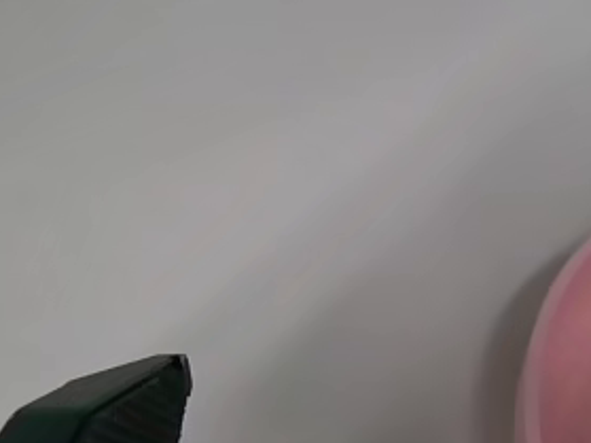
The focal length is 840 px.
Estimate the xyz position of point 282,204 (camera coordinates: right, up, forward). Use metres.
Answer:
(-0.003, 0.005, 0.259)

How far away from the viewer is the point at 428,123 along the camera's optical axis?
284mm

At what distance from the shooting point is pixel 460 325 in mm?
243

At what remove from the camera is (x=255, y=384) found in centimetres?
22.7

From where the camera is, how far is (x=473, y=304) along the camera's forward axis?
0.247 m

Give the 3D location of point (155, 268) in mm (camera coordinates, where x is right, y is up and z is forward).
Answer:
(-39, -14, 243)

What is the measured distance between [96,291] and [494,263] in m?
0.118

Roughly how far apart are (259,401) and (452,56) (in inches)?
5.89

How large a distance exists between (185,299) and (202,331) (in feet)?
0.036

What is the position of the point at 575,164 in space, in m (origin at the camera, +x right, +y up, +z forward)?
(0.097, 0.020, 0.283)

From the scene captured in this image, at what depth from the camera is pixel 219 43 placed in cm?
28.9

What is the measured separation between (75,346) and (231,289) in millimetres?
45

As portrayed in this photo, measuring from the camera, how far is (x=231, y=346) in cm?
23.3

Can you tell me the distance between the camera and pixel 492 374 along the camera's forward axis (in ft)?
0.771

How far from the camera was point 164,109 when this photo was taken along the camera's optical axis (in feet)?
0.893

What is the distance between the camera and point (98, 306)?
0.770 feet

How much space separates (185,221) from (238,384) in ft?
0.175
